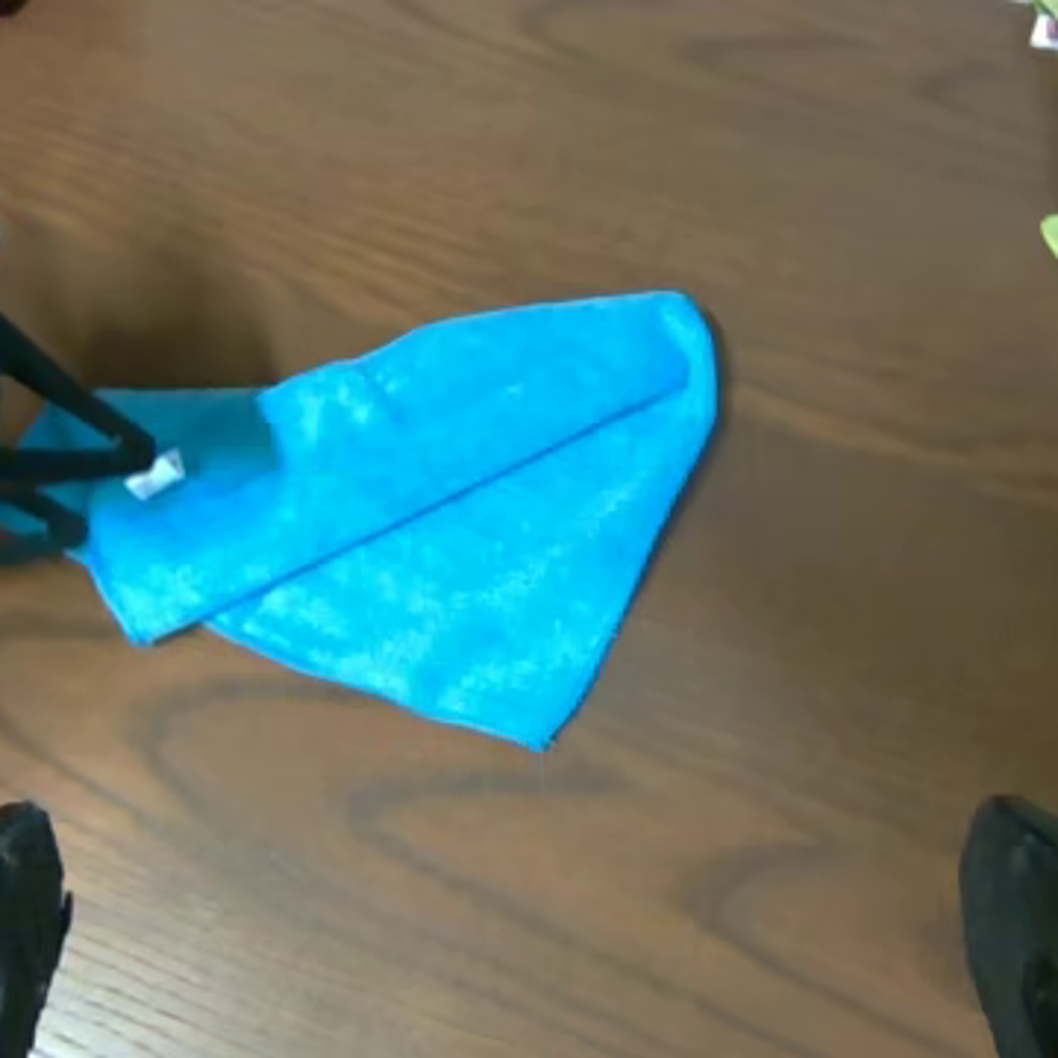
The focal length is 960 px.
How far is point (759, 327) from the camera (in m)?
0.475
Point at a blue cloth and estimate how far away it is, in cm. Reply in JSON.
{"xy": [404, 527], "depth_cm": 42.9}
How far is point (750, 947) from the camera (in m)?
0.354
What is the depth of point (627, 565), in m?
0.415
